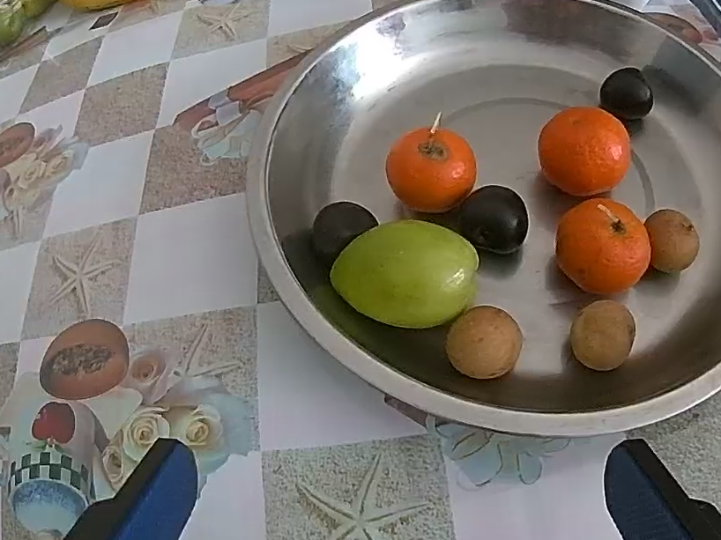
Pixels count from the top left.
The physical width of the green fruit comes out to 5.1 centimeters.
In this image, the depth of the steel dish is roughly 20.3 centimeters.
